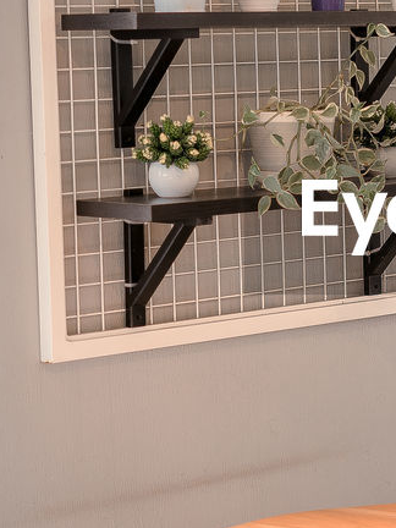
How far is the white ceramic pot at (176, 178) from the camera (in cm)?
266.6
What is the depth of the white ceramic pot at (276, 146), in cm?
285.9
